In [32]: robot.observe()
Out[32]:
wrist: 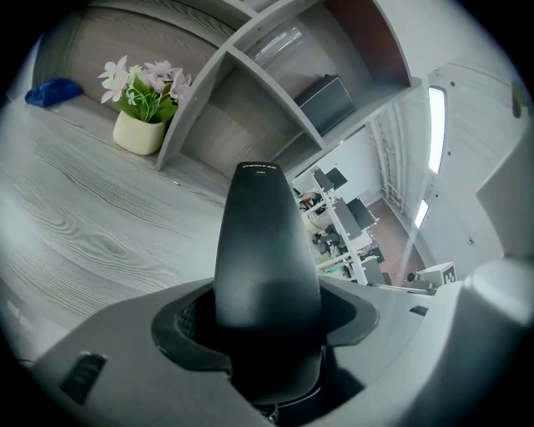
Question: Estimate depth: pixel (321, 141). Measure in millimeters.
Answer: Maybe 221 mm.

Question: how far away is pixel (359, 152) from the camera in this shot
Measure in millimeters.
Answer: It's 2682 mm away.

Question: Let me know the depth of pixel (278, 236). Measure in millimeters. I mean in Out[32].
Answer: The depth is 92 mm.

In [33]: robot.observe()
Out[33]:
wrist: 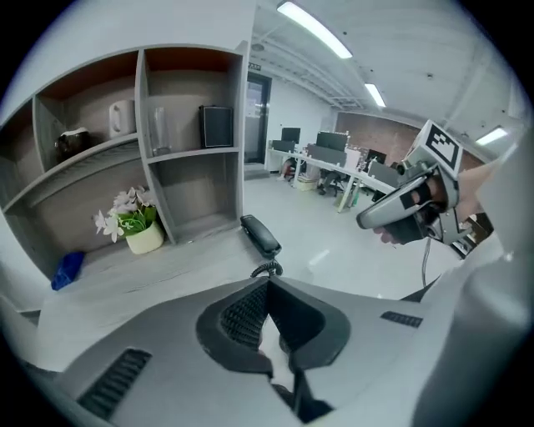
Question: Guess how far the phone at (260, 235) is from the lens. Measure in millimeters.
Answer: It's about 365 mm away.

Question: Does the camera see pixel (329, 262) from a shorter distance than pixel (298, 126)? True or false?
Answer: True

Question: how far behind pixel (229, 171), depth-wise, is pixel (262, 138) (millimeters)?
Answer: Pixel (262, 138) is farther by 2617 mm.

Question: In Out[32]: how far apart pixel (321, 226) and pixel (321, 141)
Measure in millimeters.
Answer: ~2739 mm

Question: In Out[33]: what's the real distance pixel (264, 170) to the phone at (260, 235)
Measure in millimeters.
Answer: Straight line: 3042 mm.

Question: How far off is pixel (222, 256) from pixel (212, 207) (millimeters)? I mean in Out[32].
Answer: 245 mm or so.

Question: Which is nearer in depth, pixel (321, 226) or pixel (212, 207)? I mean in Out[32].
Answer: That would be pixel (212, 207).

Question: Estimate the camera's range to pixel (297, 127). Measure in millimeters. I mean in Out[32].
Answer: Approximately 308 mm.

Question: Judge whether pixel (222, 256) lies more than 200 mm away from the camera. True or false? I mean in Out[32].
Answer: False

